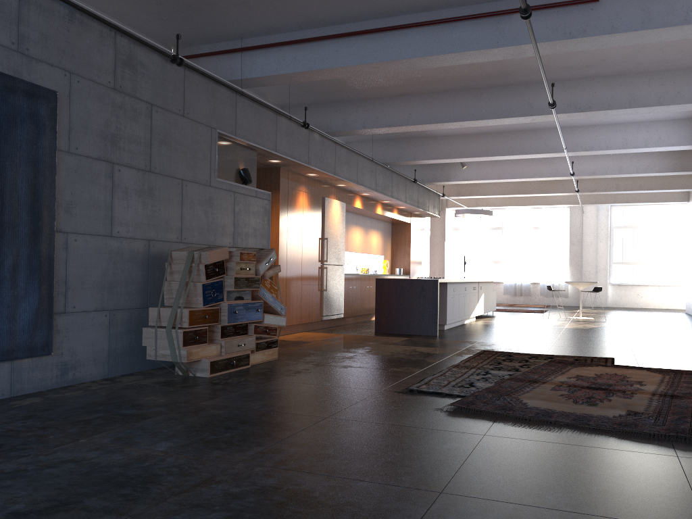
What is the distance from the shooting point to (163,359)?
5660 mm

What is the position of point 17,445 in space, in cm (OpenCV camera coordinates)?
(-201, 99, 341)

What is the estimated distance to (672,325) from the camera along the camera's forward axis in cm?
1347

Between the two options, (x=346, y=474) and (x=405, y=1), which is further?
(x=405, y=1)

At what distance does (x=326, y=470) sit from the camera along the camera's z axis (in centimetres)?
307

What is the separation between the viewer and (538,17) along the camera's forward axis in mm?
6263

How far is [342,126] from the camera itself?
402 inches

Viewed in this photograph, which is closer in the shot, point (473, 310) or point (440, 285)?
point (440, 285)

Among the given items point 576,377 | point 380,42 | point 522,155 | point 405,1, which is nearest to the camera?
point 576,377

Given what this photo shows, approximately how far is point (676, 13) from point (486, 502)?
17.5 feet

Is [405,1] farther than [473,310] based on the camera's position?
No

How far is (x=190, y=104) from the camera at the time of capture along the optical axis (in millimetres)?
6700

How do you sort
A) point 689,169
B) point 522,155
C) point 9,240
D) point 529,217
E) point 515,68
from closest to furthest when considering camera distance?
point 9,240 → point 515,68 → point 522,155 → point 689,169 → point 529,217

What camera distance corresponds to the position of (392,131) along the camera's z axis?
1019 centimetres

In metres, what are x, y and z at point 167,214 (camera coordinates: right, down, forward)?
(-2.18, -0.62, 6.37)

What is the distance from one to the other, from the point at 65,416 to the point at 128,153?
2.77m

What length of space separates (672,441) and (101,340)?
15.6 feet

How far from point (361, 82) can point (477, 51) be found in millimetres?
3029

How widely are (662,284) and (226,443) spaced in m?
21.3

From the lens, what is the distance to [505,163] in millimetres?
14956

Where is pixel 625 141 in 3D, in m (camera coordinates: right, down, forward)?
(4.78, -2.47, 11.28)

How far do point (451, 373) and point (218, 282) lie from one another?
2.54 m

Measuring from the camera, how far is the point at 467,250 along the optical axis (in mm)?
23806
